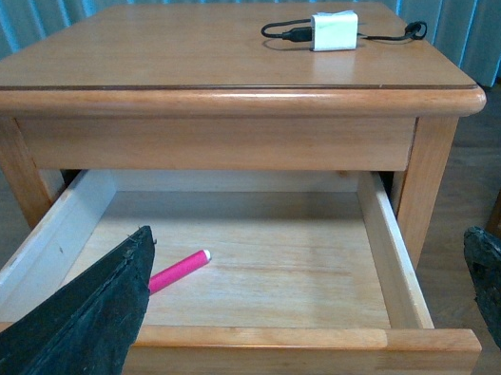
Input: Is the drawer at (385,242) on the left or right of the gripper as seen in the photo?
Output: right
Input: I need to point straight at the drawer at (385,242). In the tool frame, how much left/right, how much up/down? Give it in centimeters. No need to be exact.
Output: 10 to the right, then 19 down
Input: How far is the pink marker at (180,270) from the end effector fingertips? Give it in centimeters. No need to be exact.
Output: 33
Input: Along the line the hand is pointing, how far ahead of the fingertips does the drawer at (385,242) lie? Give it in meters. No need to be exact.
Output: 0.20
